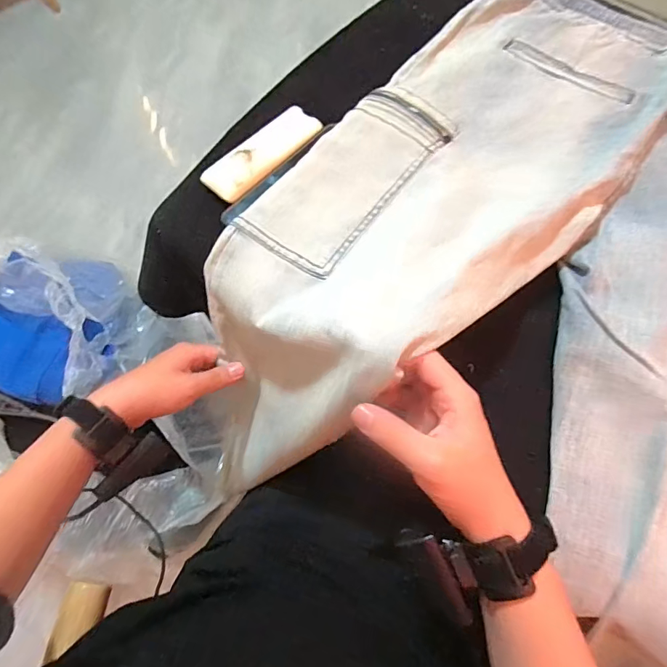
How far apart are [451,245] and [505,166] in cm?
14.9

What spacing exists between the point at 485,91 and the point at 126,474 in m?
0.541

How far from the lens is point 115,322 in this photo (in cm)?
64.7

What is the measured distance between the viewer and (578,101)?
485mm

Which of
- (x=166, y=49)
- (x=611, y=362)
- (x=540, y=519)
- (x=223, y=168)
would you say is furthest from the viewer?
(x=166, y=49)

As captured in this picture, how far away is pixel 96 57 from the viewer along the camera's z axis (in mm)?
1868

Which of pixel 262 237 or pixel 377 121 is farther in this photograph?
pixel 377 121

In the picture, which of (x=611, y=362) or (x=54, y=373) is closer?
(x=611, y=362)

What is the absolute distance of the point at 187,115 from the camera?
1490 mm

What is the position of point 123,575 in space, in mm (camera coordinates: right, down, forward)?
(-312, 359, 666)

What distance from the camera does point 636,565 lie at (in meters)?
0.317

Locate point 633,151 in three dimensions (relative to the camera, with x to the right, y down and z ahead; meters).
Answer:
(0.288, -0.175, 0.432)

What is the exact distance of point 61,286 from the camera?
62.5cm

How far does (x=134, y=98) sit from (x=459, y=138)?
139.4cm

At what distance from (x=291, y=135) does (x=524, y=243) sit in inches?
9.99

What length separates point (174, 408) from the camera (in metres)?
0.431

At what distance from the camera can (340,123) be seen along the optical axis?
460 mm

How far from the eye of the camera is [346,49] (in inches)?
21.29

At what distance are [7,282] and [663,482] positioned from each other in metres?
0.804

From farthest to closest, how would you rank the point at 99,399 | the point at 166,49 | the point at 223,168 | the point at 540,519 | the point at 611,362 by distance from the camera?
the point at 166,49 > the point at 223,168 > the point at 99,399 > the point at 611,362 > the point at 540,519

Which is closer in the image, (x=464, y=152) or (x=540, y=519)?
(x=540, y=519)

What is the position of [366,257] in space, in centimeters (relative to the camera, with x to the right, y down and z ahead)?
(2.8, -6.5, 38.7)

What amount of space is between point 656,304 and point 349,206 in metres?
0.271
